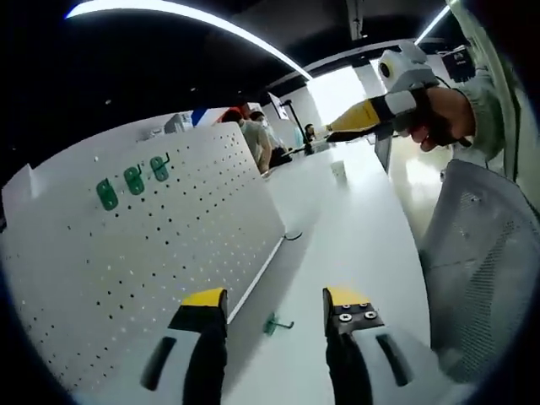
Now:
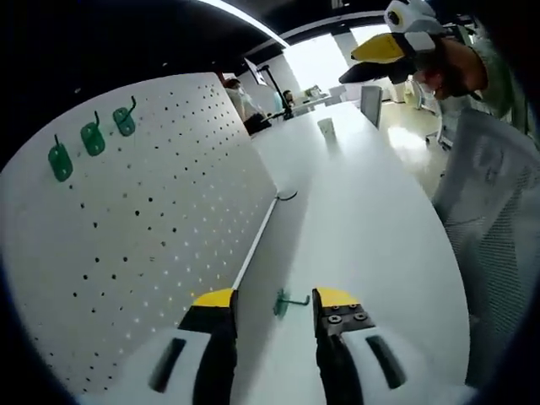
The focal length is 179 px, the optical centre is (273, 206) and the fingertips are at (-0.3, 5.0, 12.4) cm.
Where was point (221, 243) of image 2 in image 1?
[230, 272]
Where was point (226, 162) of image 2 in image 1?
[240, 205]
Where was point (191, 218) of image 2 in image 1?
[207, 250]
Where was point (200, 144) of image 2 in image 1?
[219, 190]
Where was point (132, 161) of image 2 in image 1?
[165, 202]
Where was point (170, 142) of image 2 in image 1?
[195, 188]
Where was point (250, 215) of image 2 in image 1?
[257, 250]
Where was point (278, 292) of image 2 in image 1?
[270, 315]
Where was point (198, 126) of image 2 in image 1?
[219, 175]
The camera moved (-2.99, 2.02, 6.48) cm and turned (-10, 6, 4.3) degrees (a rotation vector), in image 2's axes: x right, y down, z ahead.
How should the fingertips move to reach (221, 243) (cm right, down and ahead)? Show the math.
Match in image 1: (230, 272)
Lens distortion: small
Without the rotation = (230, 272) rotated by (10, -6, -4.3) degrees = (216, 243)
Disparity in x = 216 − 221 = -5 px, too small to triangulate
Depth ≈ 28.2 cm
Right of the camera ≈ -8.6 cm
Down from the camera ≈ 6.0 cm
Offset = (right, down, depth) − fingertips = (-8.6, 6.0, 28.2) − (-0.3, 5.0, 12.4) = (-8.3, 1.0, 15.8) cm
Is that point where the fingertips would close? no
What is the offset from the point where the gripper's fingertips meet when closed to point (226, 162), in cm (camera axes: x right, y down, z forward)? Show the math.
Match in image 1: (240, 205)
Lens distortion: too large to triangulate
Depth ≈ 32.6 cm
Right of the camera ≈ -9.0 cm
Down from the camera ≈ -8.5 cm
Offset = (right, down, depth) − fingertips = (-9.0, -8.5, 32.6) − (-0.3, 5.0, 12.4) = (-8.7, -13.5, 20.2) cm
Is that point where the fingertips would close? no
